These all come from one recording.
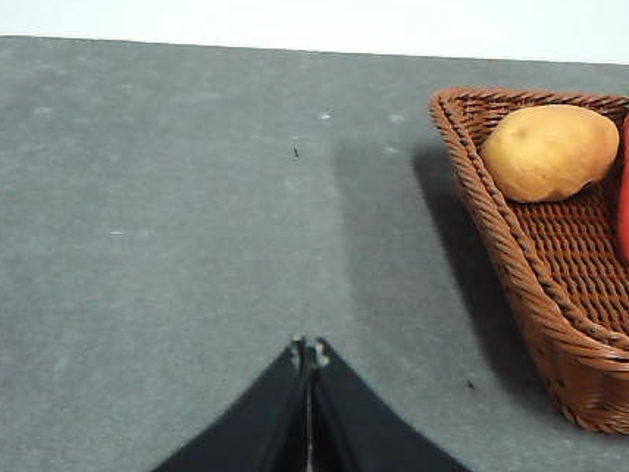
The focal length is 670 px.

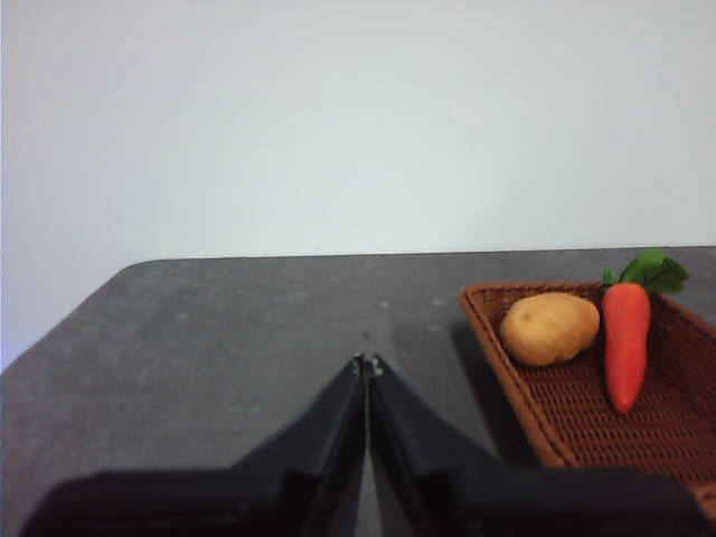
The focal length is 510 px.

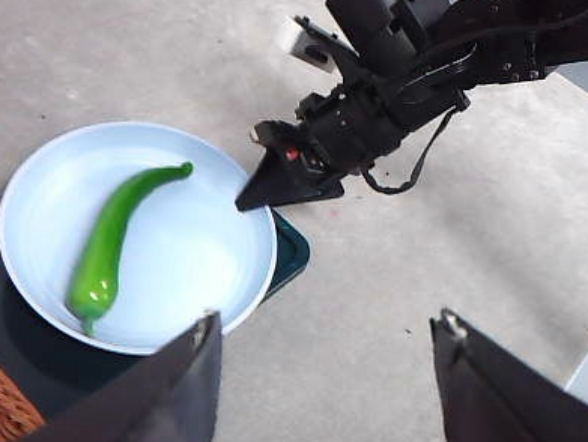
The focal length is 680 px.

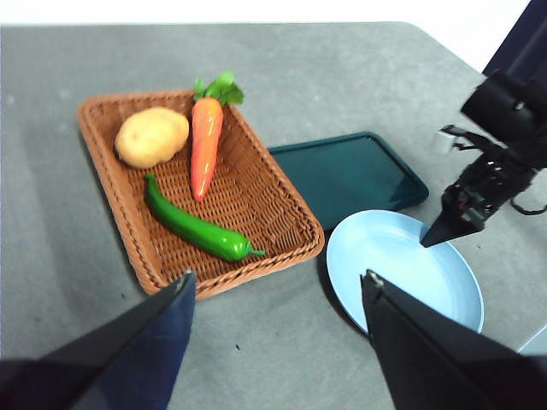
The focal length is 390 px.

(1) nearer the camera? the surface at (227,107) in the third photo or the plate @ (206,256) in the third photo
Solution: The plate @ (206,256) in the third photo is the nearer one.
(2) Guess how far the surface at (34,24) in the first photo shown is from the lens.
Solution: 27.9 inches, roughly.
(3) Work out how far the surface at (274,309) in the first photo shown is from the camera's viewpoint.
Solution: Approximately 13.6 inches.
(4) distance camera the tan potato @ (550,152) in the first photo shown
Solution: Around 16.1 inches.
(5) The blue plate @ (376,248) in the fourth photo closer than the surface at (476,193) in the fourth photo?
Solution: Nope.
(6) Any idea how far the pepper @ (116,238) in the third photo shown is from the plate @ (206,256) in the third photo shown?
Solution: approx 2.8 inches
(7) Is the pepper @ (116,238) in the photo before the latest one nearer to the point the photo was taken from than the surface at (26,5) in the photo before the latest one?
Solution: Yep.
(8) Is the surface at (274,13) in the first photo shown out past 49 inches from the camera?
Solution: Nope.
